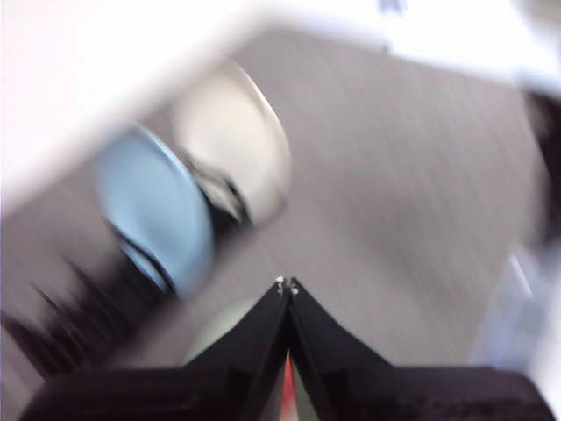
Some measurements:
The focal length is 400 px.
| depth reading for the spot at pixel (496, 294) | 51 cm |
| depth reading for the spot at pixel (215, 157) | 65 cm |
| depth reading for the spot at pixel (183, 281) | 55 cm |
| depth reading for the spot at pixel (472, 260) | 55 cm |
